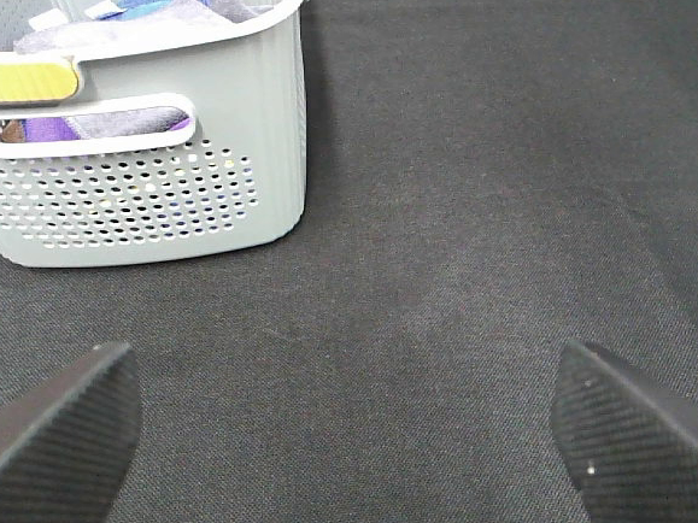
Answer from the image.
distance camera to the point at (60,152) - 31 cm
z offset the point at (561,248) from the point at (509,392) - 6 cm
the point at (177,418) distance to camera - 35 cm
